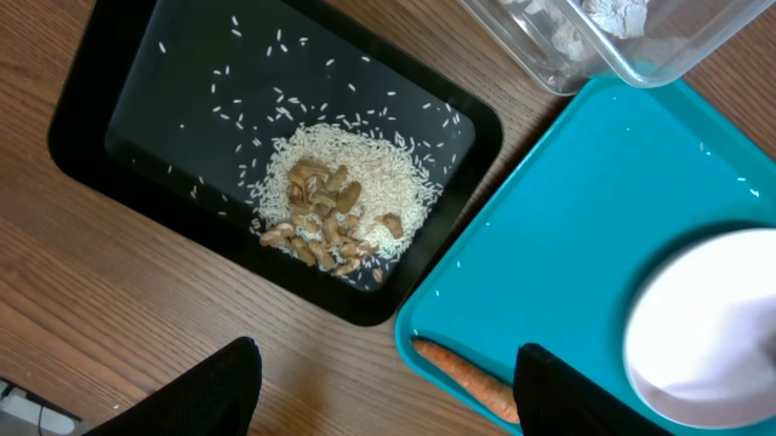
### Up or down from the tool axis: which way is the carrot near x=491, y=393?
Move the gripper down.

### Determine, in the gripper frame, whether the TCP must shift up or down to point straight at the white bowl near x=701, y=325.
Shift down.

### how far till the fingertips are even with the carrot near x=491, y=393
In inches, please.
That'd be 6.5 in.

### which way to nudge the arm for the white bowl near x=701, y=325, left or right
Right, judging by the image.

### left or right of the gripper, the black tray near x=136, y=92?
Confirmed: left.

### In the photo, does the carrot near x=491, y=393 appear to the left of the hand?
No

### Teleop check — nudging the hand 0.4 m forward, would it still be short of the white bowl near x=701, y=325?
No

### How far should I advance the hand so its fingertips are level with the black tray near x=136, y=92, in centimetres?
23.4 cm forward.

